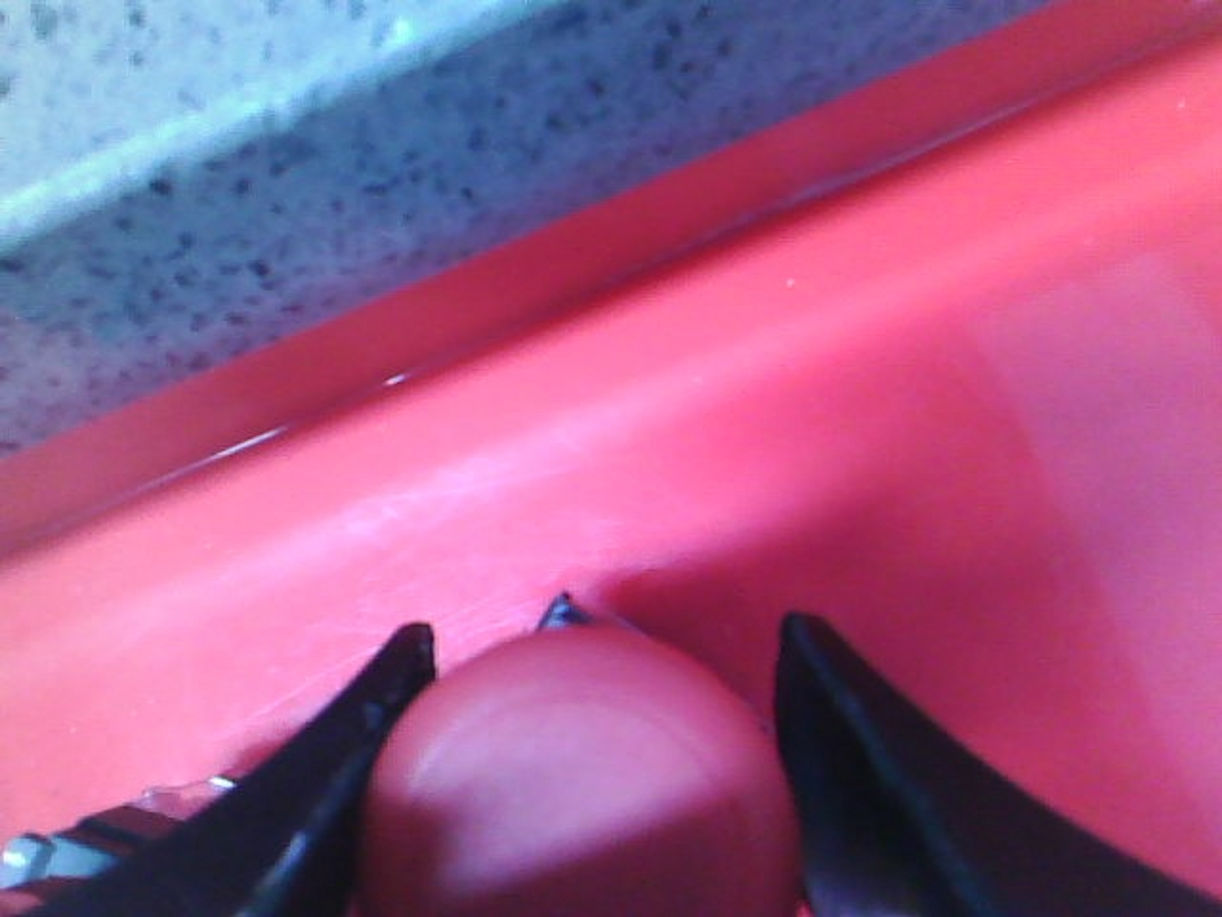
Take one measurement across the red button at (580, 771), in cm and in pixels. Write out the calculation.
Physical span ~ 3.4 cm
Edge pixels: (375, 771), (781, 771)
Span in pixels = 781 - 375 = 406 px
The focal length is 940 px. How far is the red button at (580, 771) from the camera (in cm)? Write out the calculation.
Distance = focal length * physical span / span in pixels = 940 * 3.4 / 406 = 7.9 cm
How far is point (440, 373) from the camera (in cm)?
17.0
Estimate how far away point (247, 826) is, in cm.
6.7
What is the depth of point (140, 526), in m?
0.173
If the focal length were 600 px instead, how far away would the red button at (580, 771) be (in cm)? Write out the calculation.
Distance = focal length * physical span / span in pixels = 600 * 3.4 / 406 = 5.0 cm
